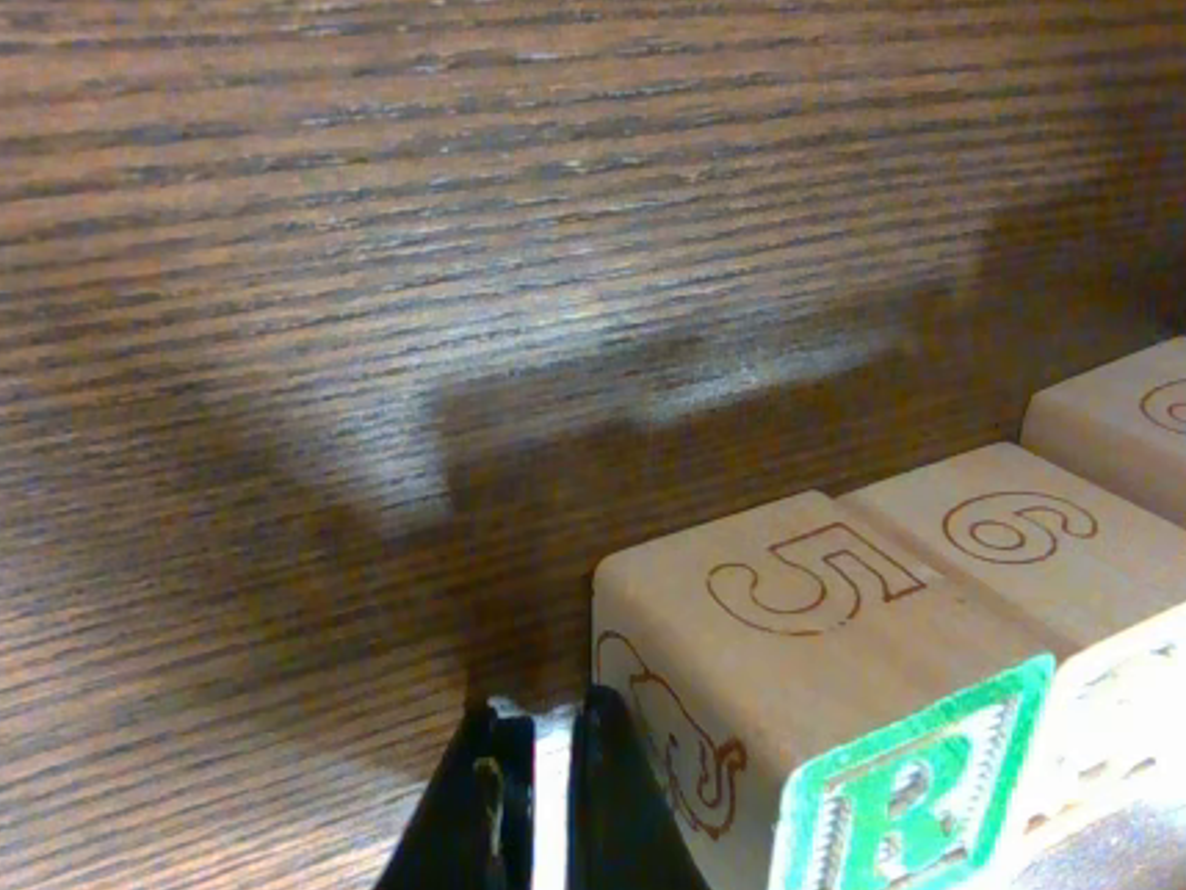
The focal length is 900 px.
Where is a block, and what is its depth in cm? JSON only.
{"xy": [1137, 601], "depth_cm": 8.4}
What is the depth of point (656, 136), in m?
0.075
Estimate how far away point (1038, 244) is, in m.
0.100
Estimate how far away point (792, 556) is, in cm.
9.0
